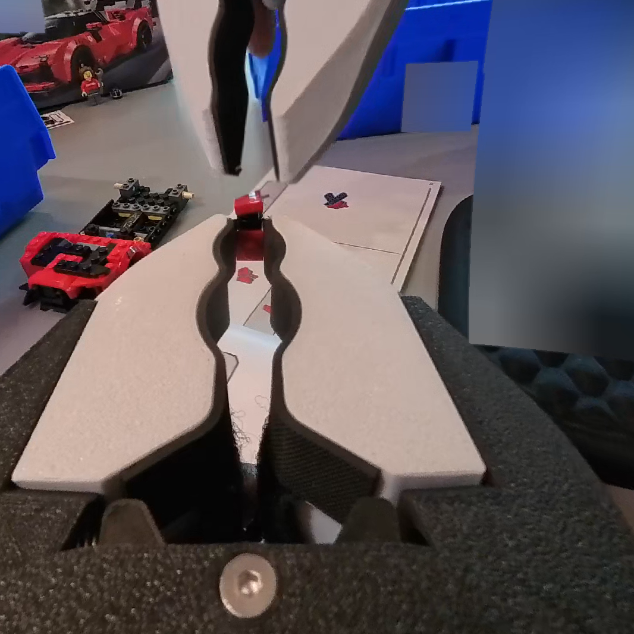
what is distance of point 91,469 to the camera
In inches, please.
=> Approximately 2.5 in.
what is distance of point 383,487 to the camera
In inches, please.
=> Approximately 2.7 in.
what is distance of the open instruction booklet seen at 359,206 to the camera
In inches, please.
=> Approximately 12.9 in.
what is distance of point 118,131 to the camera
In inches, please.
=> Approximately 17.3 in.
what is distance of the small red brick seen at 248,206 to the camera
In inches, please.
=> Approximately 5.1 in.
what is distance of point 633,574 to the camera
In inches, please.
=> Approximately 2.5 in.
